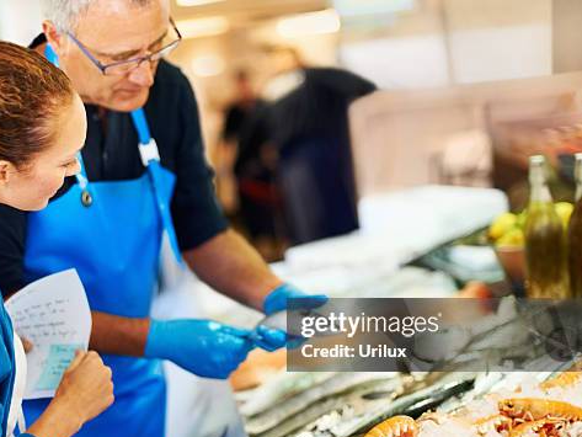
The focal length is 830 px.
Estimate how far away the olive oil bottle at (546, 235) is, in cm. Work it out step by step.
Endpoints: (543, 155), (547, 299)
Actual size ≈ 27.3 cm
Apparent size = √((547 - 543)² + (299 - 155)²) = 144 px
Distance from the camera = focal length × actual size / apparent size = 830 × 27.3 / 144 = 157.4 cm
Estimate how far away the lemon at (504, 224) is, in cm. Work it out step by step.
Endpoints: (487, 234), (516, 214)
Actual size ≈ 7.3 cm
Apparent size = √((516 - 487)² + (234 - 214)²) = 35 px
Distance from the camera = focal length × actual size / apparent size = 830 × 7.3 / 35 = 173.1 cm
